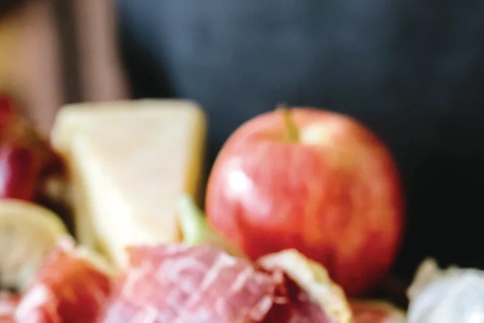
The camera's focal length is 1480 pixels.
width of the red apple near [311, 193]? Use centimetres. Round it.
approx. 7 cm
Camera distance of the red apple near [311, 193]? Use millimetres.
approx. 538 mm
